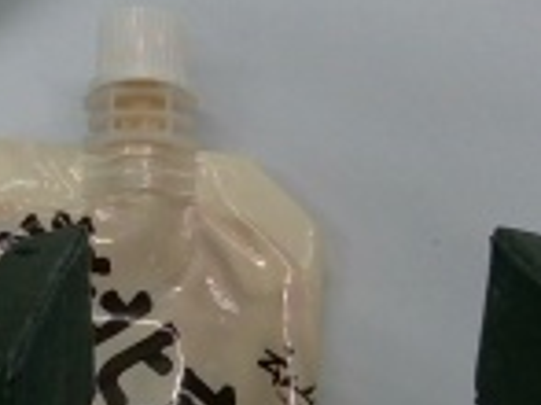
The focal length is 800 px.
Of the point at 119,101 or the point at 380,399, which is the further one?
the point at 119,101

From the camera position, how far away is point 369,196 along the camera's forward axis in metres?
0.17

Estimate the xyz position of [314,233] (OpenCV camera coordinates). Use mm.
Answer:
(8, 6, 160)

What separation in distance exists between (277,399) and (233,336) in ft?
0.05

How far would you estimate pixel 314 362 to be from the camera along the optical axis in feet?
0.48

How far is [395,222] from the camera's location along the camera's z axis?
0.16 meters

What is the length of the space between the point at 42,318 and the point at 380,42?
13.0cm

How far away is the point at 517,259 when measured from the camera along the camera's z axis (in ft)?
0.30

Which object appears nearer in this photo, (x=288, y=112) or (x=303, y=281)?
(x=303, y=281)

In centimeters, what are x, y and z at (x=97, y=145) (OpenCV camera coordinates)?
(-3.6, -1.2, 16.3)

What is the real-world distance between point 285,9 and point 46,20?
0.184 feet

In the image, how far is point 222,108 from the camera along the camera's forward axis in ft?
0.57

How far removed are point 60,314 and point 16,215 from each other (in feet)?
0.26

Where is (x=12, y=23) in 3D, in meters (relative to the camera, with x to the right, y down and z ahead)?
(-0.060, -0.041, 0.183)

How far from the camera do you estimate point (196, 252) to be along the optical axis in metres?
0.15

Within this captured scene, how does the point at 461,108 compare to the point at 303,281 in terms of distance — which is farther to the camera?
the point at 461,108

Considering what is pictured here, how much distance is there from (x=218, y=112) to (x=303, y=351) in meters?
0.06

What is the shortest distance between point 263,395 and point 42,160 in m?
0.07

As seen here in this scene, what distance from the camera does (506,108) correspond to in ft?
0.59

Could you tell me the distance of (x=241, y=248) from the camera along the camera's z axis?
156mm

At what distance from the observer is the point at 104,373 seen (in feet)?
0.46
